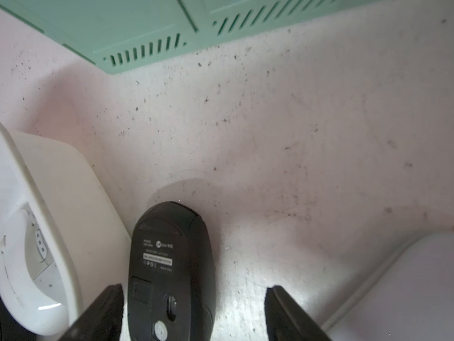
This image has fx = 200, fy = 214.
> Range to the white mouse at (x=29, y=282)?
16.3 centimetres
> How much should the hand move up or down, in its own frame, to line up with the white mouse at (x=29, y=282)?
down by 5.2 centimetres
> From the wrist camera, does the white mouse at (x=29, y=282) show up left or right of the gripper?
left
